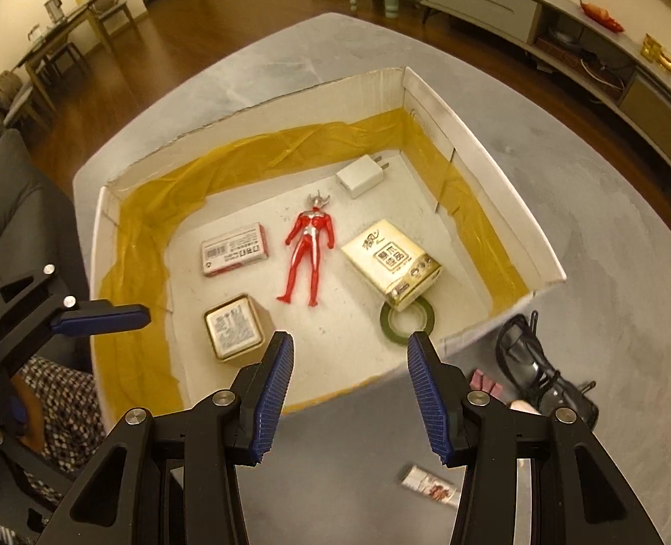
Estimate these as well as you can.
Operator: So how far away from us is the small printed tube at x=429, y=483 in this picture?
Robot: That's 20.3 centimetres.
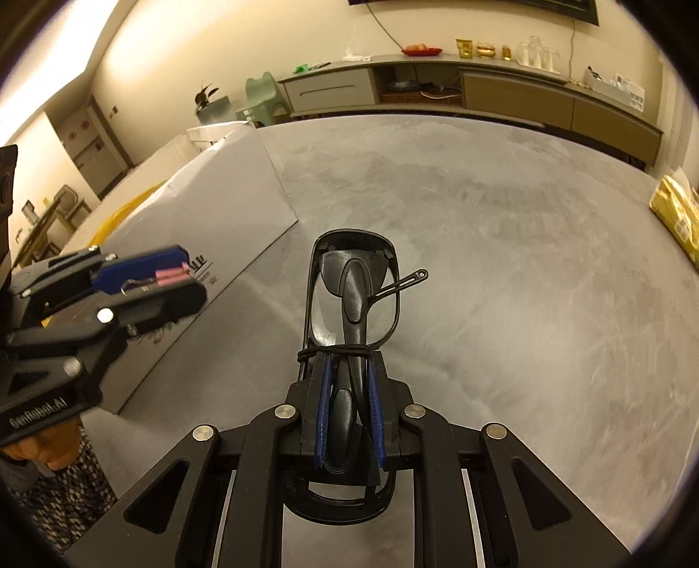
Operator: So how far away from us is the spot at x=399, y=205 in this picture?
Robot: That's 25.6 centimetres.
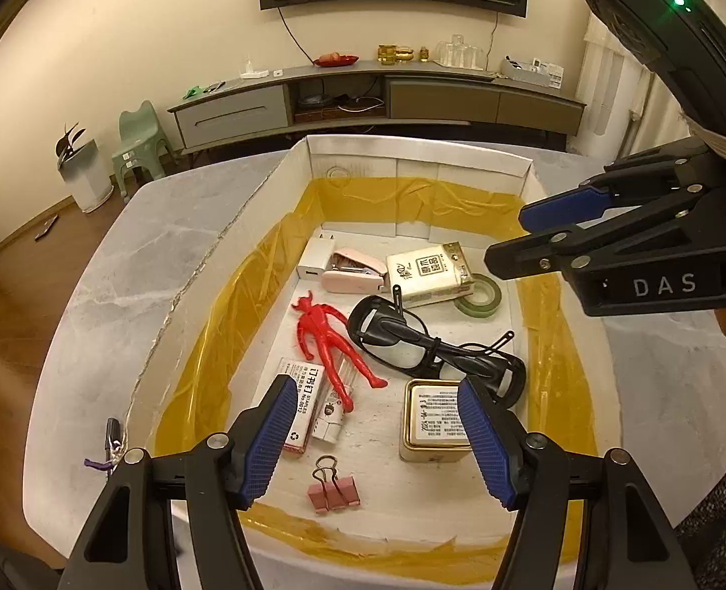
Operator: So how far away from us is the spot at x=383, y=81 in this picture?
Robot: That's 123.8 centimetres.
